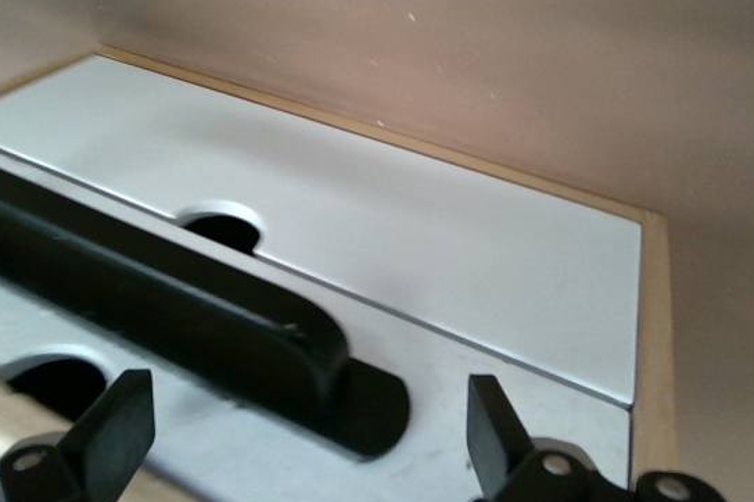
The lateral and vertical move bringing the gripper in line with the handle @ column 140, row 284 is 2 in to the left and 1 in up.
